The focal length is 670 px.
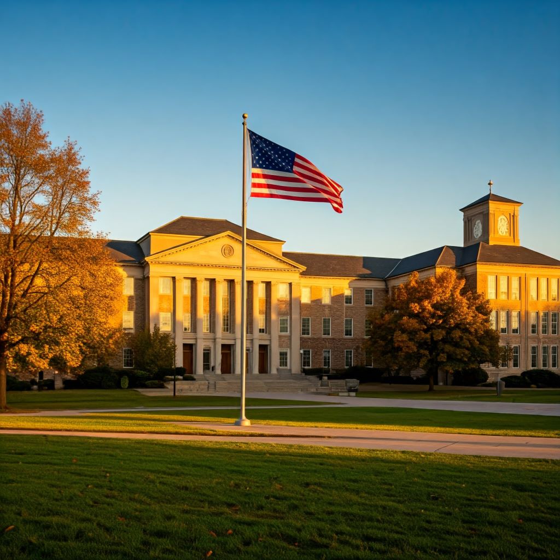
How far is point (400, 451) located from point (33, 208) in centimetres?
2249

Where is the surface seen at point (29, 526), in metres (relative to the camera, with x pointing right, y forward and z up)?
(-3.06, 8.26, -3.02)

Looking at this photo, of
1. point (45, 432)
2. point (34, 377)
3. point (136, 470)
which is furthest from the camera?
point (34, 377)

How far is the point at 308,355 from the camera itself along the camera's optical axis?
74250 millimetres

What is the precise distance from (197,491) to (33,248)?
75.3 feet

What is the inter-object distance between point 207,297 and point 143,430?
4879 centimetres

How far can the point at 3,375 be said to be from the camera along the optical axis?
31.9 metres

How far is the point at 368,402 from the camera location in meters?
38.7

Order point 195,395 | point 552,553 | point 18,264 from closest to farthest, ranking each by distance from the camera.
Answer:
point 552,553
point 18,264
point 195,395

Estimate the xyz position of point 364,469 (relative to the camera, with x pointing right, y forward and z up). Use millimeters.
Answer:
(1562, 12477, -3503)

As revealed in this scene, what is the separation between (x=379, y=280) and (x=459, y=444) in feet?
200

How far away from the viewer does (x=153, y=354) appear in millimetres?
59375

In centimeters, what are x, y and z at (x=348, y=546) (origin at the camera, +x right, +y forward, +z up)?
(79, 775, -306)

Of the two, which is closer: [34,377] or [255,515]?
[255,515]

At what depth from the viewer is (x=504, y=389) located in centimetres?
5928

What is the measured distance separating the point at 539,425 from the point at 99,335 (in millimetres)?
20666

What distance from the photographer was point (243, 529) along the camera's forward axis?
830 centimetres

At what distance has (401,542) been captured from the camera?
25.7ft

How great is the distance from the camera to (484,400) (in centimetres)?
4128

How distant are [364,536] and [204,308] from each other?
2374 inches

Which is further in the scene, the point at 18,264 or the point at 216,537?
the point at 18,264

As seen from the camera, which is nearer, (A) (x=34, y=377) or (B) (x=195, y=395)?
(B) (x=195, y=395)

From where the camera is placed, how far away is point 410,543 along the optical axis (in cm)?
780
